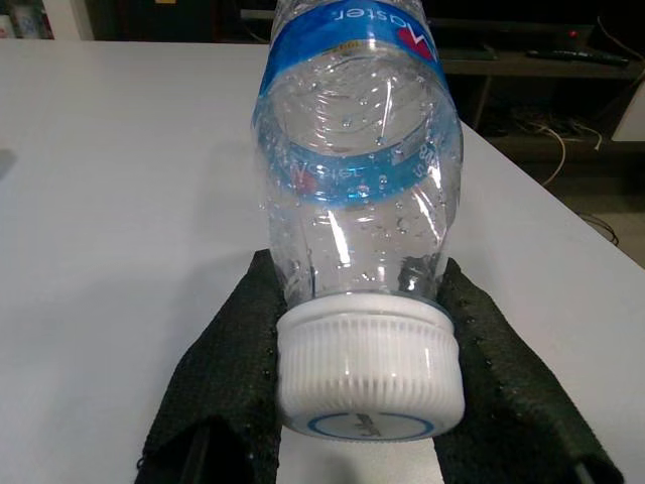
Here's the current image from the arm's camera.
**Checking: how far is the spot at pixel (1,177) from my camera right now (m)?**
0.251 m

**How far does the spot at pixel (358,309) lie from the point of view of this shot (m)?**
0.062 m

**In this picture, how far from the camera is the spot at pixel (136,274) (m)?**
0.185 m

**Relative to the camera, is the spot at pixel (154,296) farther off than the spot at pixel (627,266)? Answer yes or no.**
no

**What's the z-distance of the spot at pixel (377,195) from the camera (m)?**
0.080 m

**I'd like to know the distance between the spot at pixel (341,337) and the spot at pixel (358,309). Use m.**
0.005 m

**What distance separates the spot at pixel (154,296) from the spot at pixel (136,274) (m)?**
0.019 m

